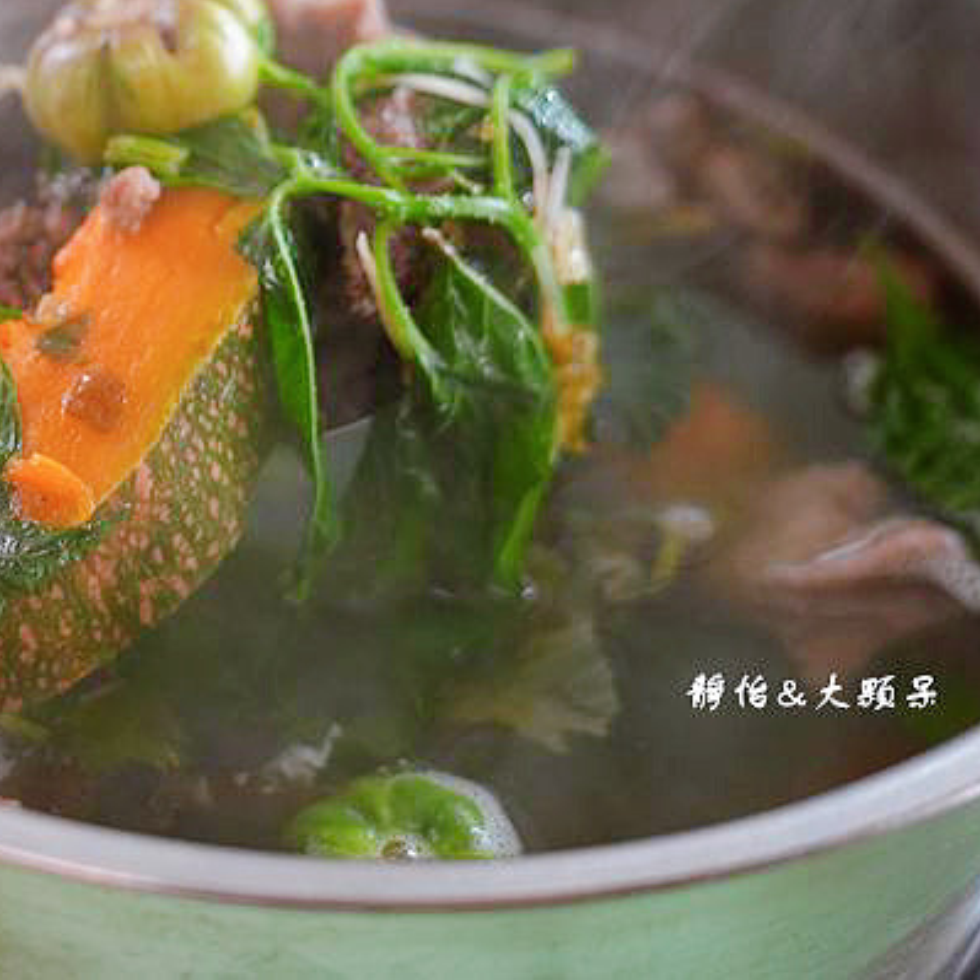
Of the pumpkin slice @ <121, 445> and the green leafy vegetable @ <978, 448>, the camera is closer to the pumpkin slice.
